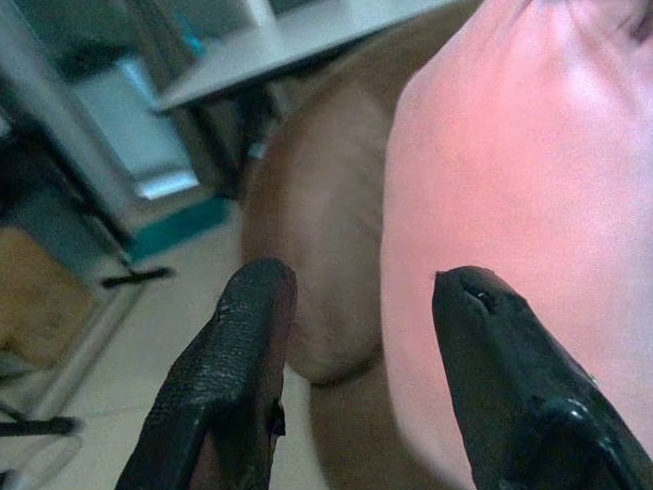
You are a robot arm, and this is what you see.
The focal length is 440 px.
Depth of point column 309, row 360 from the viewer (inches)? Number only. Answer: 23.0
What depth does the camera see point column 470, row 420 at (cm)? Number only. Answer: 7.8
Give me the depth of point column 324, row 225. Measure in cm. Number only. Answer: 58.9
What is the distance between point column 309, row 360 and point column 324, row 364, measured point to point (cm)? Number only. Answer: 2.2
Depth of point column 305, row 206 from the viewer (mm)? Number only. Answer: 584
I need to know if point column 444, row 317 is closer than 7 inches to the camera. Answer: yes
